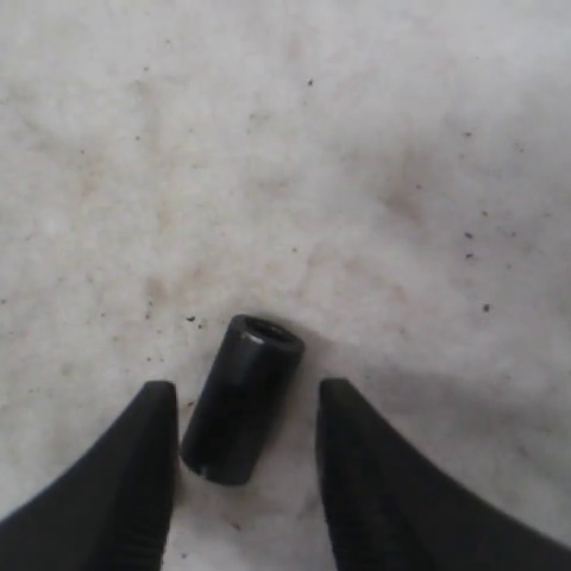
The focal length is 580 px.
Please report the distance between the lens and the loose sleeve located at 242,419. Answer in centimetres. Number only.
12.7
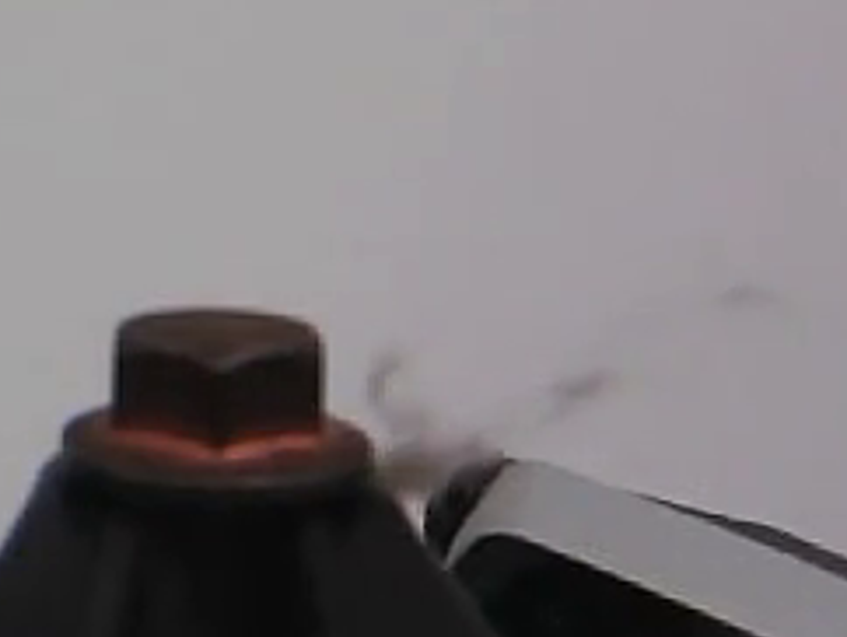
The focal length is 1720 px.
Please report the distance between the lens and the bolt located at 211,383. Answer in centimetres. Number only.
10.6
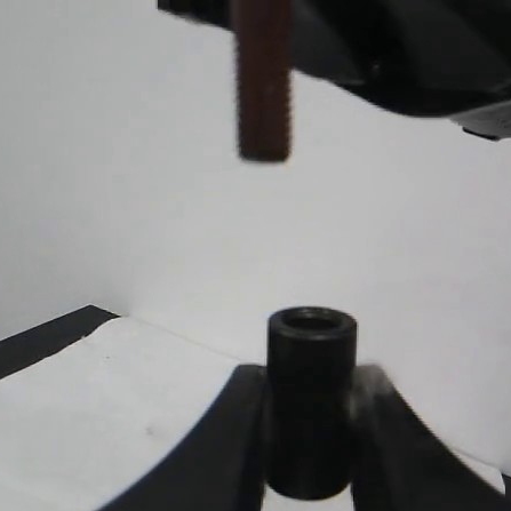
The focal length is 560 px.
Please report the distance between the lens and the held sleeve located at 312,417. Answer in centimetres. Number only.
10.1
